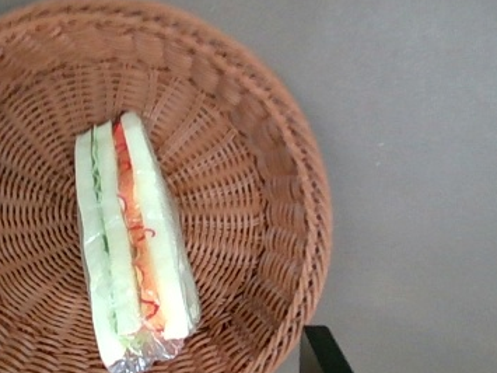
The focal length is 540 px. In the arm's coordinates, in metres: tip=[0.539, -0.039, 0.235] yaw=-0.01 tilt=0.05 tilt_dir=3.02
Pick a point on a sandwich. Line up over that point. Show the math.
Sandwich: at (133, 246)
Going straight down, the gripper lands at: (181, 187)
Error right in the image ≈ -0.024 m
Error up in the image ≈ -0.017 m
Image right, in the arm's axes = (cos(yaw), sin(yaw)) = (cos(-0.01), sin(-0.01)) = (1.000, -0.010)
Image up, in the arm's axes = (-sin(yaw), cos(yaw)) = (0.010, 1.000)
Move = error right * image right + error up * image up = -0.024 * (1.000, -0.010) + (-0.017) * (0.010, 1.000) = (-0.024, -0.017) m
Target = tip + move = (0.539, -0.039) + (-0.024, -0.017) = (0.515, -0.056) m
Length of the move = sqrt((-0.024)^2 + (-0.017)^2) = 0.029 m
Already lined up (within 0.02 m)? 0.029 >= 0.02, so no
